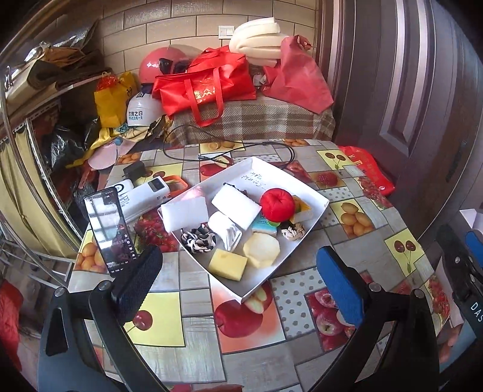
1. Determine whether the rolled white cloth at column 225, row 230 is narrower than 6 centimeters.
yes
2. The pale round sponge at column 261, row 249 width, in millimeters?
around 64 millimeters
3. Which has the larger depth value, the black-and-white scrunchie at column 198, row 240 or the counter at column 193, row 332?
the black-and-white scrunchie
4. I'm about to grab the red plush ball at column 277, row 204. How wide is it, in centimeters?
around 6.7 centimeters
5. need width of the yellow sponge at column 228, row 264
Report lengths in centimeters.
around 6.0 centimeters
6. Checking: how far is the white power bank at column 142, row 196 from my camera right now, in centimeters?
around 40.3 centimeters
